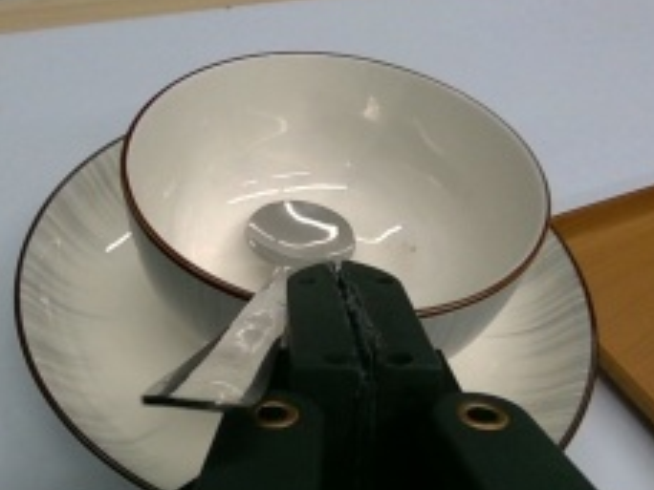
**Question:** Tell me if the spot at pixel (385, 121) is farther away than the spot at pixel (273, 425).
(A) Yes
(B) No
**Answer:** (A)

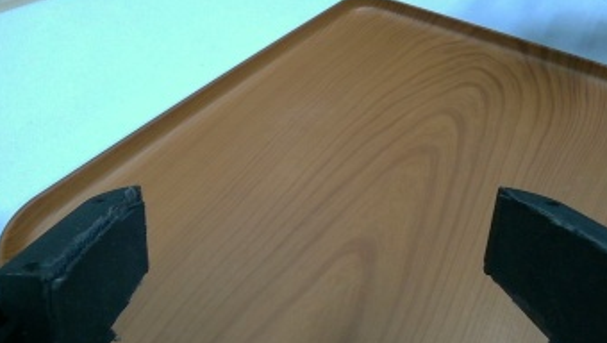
**Question:** Tell me if the spot at pixel (284, 217) is farther away than the spot at pixel (332, 109).
(A) No
(B) Yes
**Answer:** (A)

